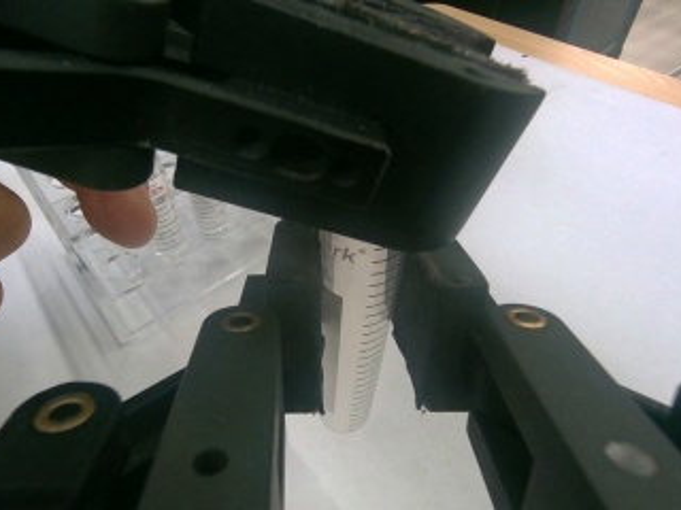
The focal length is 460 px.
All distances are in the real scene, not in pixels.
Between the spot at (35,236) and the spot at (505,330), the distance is 28.0 cm.
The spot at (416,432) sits 18.8 cm from the camera.
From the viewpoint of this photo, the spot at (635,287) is 24.1 cm away.
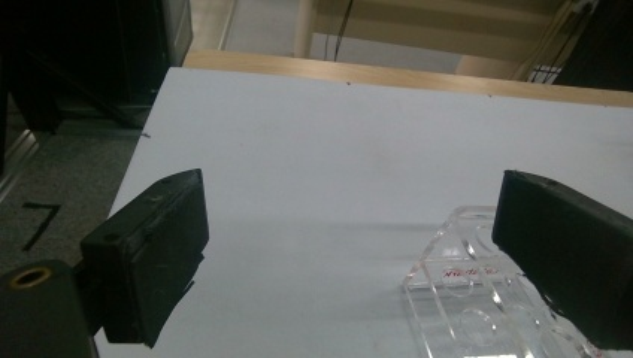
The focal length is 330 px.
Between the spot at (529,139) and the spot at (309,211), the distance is 29.0 cm.
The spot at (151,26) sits 117.2 cm from the camera.
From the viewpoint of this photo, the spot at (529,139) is 36.7 cm away.
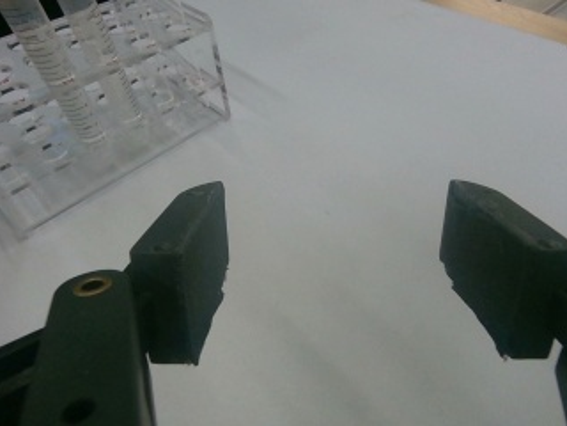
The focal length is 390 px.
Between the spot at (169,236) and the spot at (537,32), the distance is 45.7 cm.
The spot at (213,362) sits 17.4 cm from the camera.
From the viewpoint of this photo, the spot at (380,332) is 17.6 cm away.
